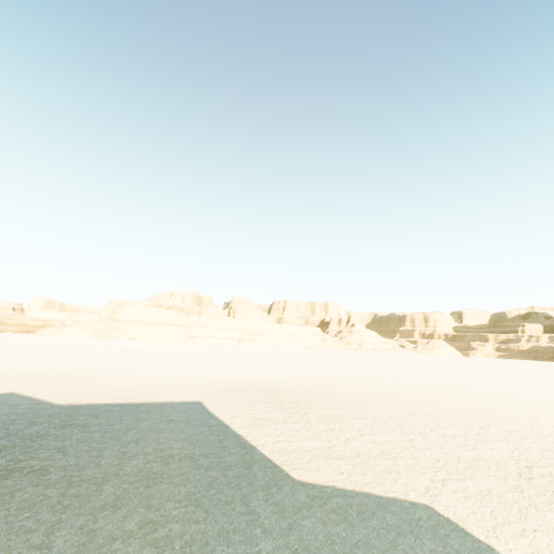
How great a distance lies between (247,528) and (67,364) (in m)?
29.1

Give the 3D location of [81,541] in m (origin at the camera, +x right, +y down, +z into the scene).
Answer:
(-3.49, 4.73, 4.96)

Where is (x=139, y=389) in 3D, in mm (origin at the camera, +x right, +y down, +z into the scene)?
(-8645, 7118, 17453)

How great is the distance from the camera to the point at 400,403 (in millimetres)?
17438

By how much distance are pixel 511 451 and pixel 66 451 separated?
1537cm

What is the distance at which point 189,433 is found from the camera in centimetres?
1049

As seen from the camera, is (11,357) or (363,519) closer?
(363,519)

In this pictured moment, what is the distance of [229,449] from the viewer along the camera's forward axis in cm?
920

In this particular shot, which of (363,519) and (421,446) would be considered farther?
(421,446)

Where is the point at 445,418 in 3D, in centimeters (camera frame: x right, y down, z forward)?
(883, 742, 1453)

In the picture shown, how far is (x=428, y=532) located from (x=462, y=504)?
1813mm

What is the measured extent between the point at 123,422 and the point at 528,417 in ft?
68.9

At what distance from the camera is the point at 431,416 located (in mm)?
14727

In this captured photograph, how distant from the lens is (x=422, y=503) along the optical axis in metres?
6.70

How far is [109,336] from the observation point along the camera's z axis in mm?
66875

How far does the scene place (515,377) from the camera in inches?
1439

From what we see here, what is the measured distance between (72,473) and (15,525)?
1.98 metres

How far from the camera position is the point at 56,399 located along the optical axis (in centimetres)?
1422

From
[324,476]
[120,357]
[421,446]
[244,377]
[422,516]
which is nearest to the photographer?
[422,516]

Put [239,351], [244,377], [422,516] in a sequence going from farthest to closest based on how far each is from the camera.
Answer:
[239,351] > [244,377] > [422,516]

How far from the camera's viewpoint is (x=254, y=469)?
793 centimetres

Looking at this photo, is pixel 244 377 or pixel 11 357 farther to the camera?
pixel 11 357

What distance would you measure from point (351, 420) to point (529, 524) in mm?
7604
